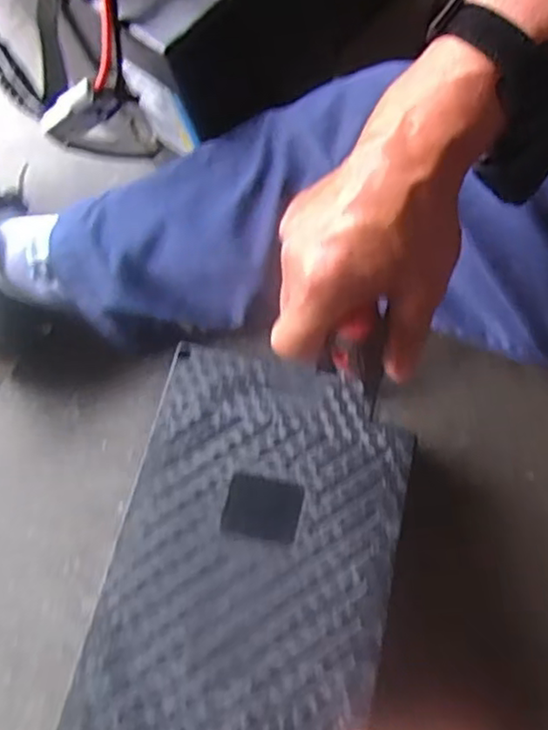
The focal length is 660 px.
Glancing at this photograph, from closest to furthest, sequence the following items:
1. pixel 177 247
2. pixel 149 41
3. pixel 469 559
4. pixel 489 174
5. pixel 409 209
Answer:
pixel 409 209, pixel 489 174, pixel 149 41, pixel 177 247, pixel 469 559

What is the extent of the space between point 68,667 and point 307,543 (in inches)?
10.25

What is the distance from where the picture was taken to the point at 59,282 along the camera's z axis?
59.2 centimetres

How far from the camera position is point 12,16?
49.7 centimetres

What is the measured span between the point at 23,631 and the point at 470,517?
37.4 centimetres

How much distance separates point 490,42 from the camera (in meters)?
0.28

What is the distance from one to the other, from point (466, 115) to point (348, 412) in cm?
22.9

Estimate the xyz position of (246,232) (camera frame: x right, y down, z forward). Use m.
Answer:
(-0.019, -0.102, 0.482)

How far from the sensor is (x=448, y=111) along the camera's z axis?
0.28 meters

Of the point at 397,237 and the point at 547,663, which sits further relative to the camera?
the point at 547,663

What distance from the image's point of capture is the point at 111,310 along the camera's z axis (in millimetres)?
586

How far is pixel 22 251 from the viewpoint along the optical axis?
1.887ft

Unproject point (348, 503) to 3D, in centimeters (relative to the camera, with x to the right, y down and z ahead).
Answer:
(5.1, 8.3, 44.7)

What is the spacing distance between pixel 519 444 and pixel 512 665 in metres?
0.17

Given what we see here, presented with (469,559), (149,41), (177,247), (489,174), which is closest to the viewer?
(489,174)

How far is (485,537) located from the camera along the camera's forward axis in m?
0.57

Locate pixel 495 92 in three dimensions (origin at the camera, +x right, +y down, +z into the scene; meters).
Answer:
(0.103, -0.128, 0.283)

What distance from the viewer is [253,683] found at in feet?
1.42

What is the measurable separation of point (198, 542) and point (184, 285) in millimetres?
199

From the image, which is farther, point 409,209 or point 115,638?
point 115,638

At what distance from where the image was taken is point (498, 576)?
0.56m

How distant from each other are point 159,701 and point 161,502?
0.358 feet

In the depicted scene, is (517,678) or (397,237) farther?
(517,678)
